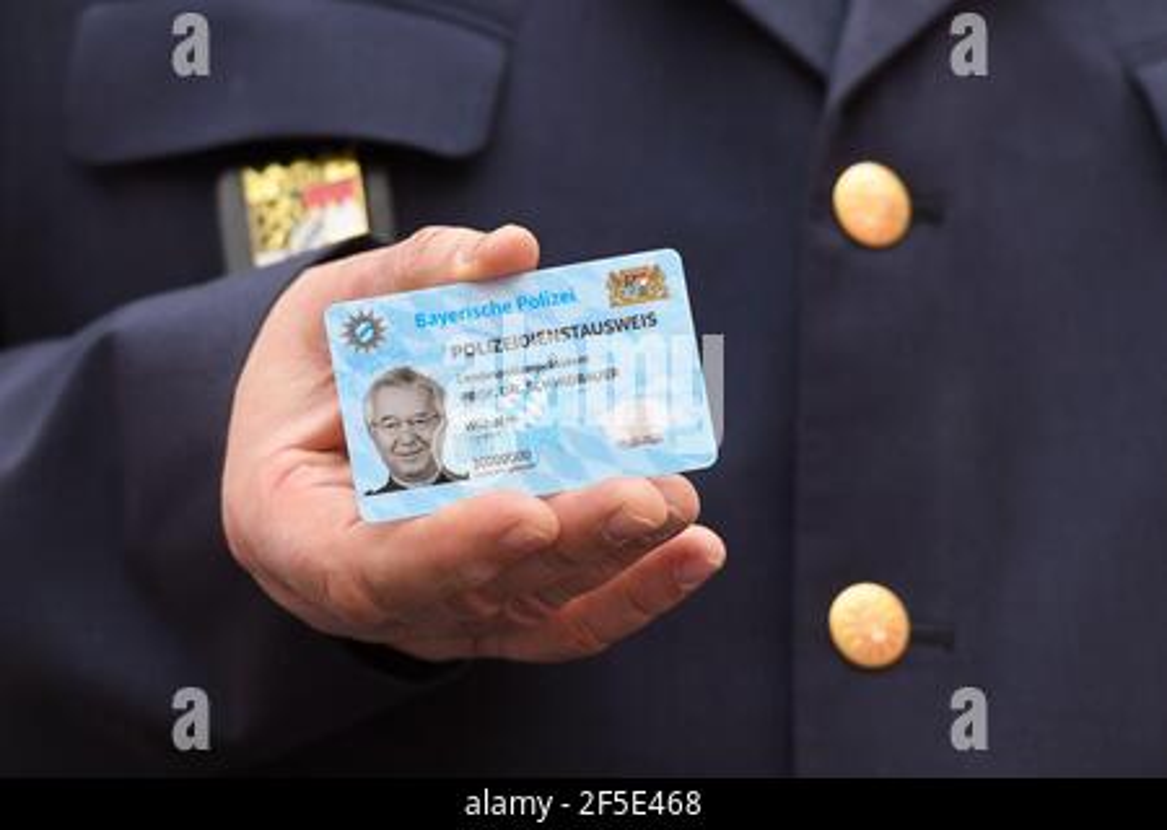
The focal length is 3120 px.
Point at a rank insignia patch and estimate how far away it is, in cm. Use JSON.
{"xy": [302, 206], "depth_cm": 87.3}
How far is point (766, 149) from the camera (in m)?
0.840
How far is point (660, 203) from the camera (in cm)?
84.3
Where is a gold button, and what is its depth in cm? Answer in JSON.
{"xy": [870, 626], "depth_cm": 82.4}
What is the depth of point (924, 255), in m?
0.824
